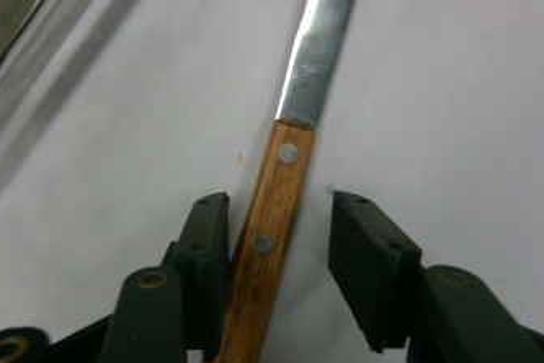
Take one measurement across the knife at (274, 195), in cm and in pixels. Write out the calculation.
Real span ≈ 1.3 cm
Edges: (254, 190), (298, 202)
Span in pixels = √((298 - 254)² + (202 - 190)²) = 46 px
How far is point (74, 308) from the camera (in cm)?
11.2
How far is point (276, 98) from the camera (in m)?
0.113
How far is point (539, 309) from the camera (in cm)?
10.5
